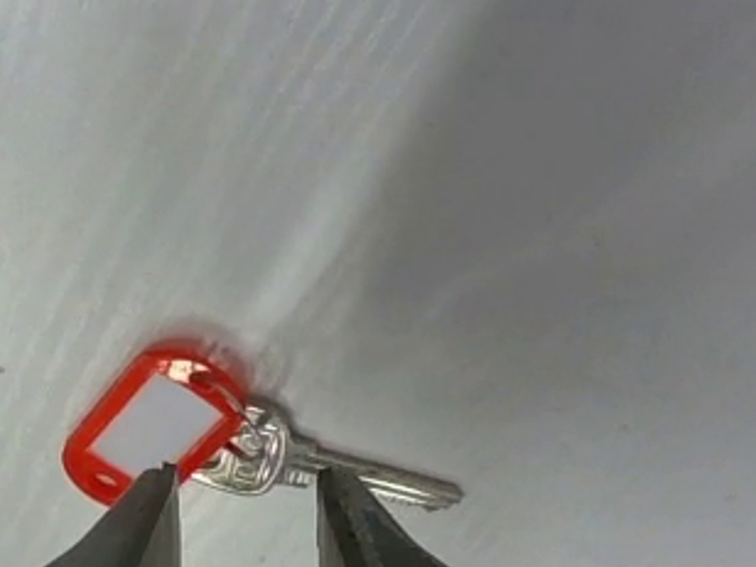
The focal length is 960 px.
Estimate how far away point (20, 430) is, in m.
0.186
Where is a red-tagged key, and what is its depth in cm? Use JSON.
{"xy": [175, 406], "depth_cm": 17.2}
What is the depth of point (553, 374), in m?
0.155
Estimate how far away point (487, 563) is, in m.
0.188
